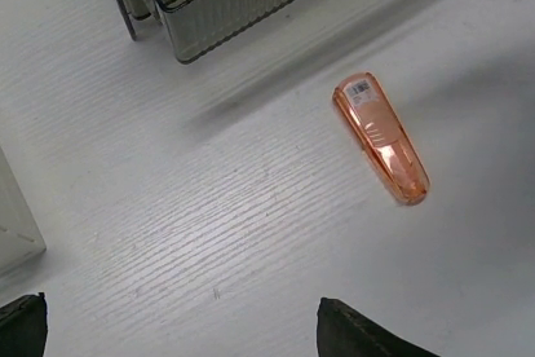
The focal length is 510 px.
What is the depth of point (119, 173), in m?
0.33
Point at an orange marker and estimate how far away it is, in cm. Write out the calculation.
Location: (381, 137)
Edges: (346, 77), (422, 201)
Apparent size = √((422 - 346)² + (201 - 77)²) = 145 px
Real size ≈ 8.8 cm
Distance from the camera = focal length × real size / apparent size = 510 × 8.8 / 145 = 31.0 cm
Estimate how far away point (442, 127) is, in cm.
31.2
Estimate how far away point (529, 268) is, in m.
0.29
